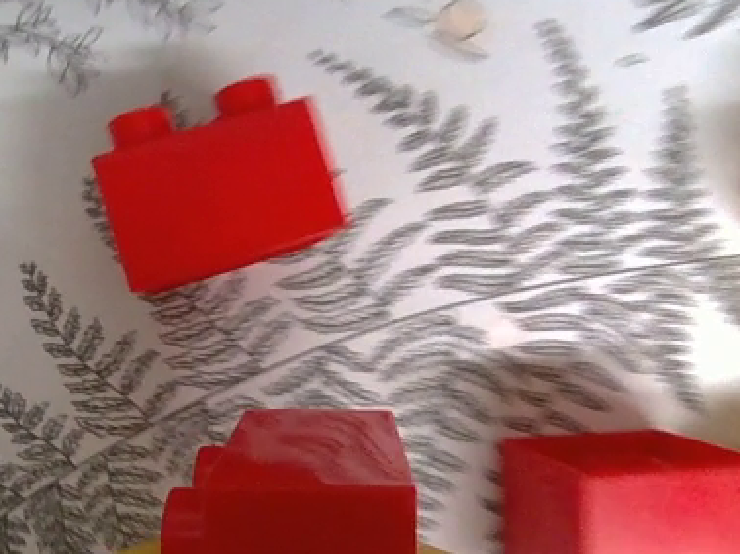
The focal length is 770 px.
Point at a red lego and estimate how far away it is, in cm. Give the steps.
Location: (220, 196)
Edges: (108, 212), (326, 148)
Size in the image = √((326 - 108)² + (212 - 148)²) = 227 px
Physical size ≈ 3.1 cm
Depth = focal length · physical size / size in the image = 770 · 3.1 / 227 = 10.5 cm
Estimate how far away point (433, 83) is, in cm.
13.8
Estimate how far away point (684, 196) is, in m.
0.143
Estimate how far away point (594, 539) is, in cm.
10.9
